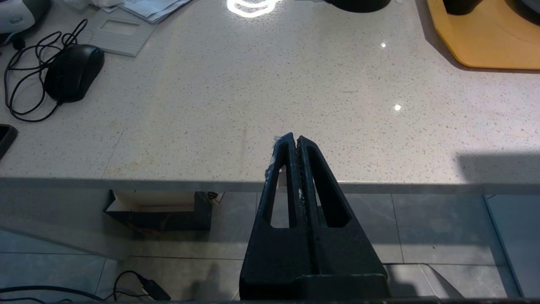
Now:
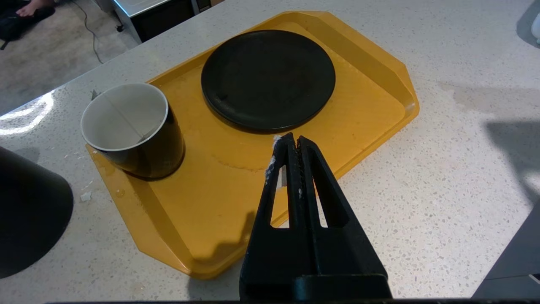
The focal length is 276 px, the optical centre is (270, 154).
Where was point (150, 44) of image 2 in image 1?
out of view
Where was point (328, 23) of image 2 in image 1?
out of view
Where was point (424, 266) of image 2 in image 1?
[445, 150]
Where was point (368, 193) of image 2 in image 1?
[399, 99]
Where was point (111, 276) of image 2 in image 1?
[192, 147]
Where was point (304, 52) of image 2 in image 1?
out of view
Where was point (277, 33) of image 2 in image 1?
out of view
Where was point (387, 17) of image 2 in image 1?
out of view
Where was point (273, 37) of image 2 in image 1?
out of view
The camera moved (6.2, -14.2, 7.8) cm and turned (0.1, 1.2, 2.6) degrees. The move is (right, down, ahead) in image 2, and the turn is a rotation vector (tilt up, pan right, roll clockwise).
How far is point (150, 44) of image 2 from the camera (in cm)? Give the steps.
Match in image 1: out of view, so can't triangulate
Estimated depth ≈ 49.5 cm
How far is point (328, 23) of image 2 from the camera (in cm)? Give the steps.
Match in image 1: out of view, so can't triangulate
Estimated depth ≈ 47.5 cm
